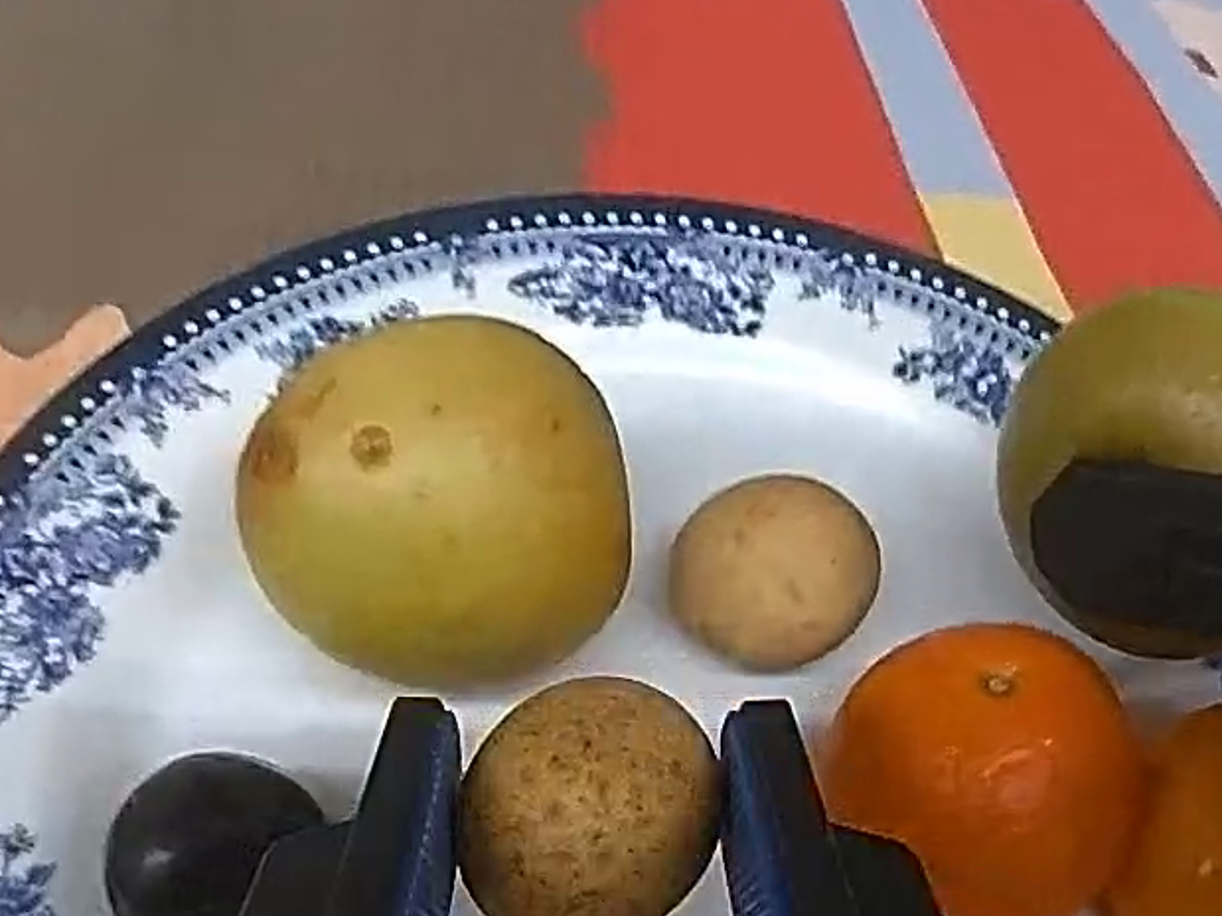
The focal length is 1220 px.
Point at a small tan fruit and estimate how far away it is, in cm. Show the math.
Location: (776, 573)
Opposite edges: (700, 646), (848, 498)
Apparent size = √((848 - 700)² + (646 - 498)²) = 209 px
True size ≈ 2.8 cm
Depth = focal length × true size / apparent size = 1220 × 2.8 / 209 = 16.3 cm
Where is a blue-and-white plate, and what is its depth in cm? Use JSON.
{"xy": [52, 549], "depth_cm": 15.9}
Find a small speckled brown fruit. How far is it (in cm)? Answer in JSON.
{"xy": [589, 810], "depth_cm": 10.8}
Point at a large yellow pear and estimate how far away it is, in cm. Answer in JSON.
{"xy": [431, 494], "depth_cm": 13.3}
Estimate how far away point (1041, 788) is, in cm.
12.4
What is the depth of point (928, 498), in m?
0.191
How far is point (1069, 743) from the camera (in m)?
0.127
